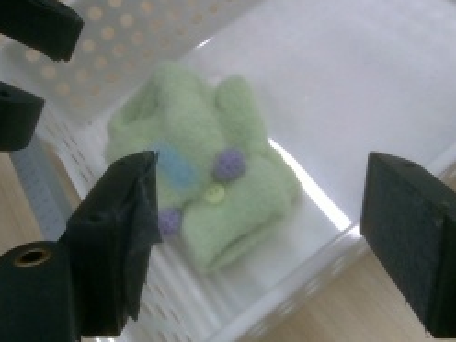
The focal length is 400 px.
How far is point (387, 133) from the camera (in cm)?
23.3
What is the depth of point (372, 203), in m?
0.10
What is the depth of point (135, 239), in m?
0.08
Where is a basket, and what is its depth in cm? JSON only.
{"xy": [403, 37], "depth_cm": 26.3}
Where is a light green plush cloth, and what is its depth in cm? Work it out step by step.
Pixel: (228, 186)
Opposite edges: (147, 83), (266, 235)
Apparent size = √((266 − 147)² + (235 − 83)²) = 193 px
Physical size ≈ 10.3 cm
Distance from the camera = focal length × physical size / apparent size = 400 × 10.3 / 193 = 21.3 cm
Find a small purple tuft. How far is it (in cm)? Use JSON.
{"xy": [230, 160], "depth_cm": 19.5}
